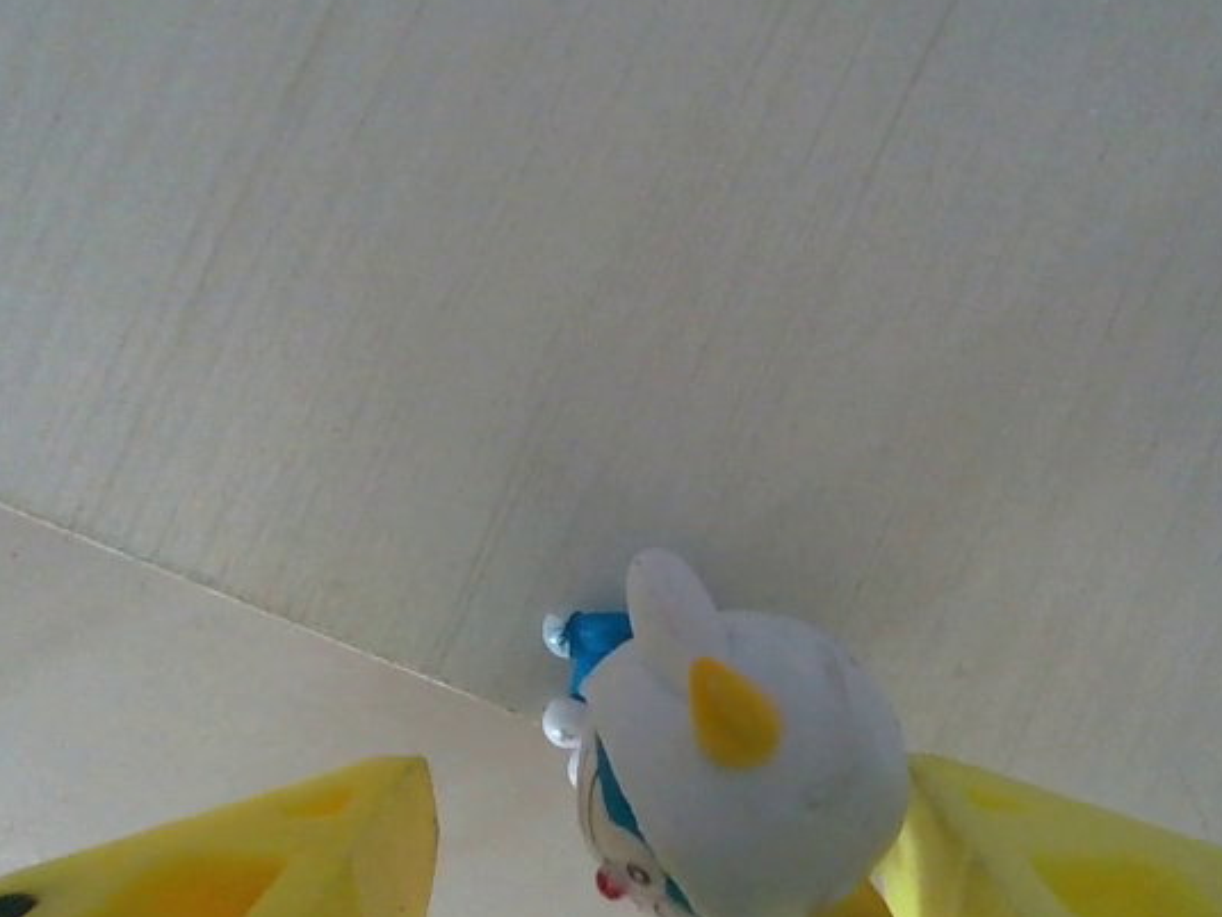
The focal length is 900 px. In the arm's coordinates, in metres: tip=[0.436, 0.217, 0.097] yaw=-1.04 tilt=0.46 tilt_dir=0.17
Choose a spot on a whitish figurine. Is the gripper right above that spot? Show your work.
Whitish figurine: at (739, 772)
Where the gripper would land: (660, 795)
Gap right in the image ≈ 0.004 m
Gap up in the image ≈ 0.008 m
Image right, in the arm's axes = (cos(yaw), sin(yaw)) = (cos(-1.04), sin(-1.04)) = (0.506, -0.862)
Image up, in the arm's axes = (-sin(yaw), cos(yaw)) = (0.862, 0.506)
Move = gap right * image right + gap up * image up = 0.004 * (0.506, -0.862) + 0.008 * (0.862, 0.506) = (0.009, 0.001) m
Goal = tip + move = (0.436, 0.217) + (0.009, 0.001) = (0.445, 0.218) m
Length of the move = sqrt(0.009^2 + 0.001^2) = 0.009 m
Lined up (within 0.02 m)? 0.009 < 0.02, so yes
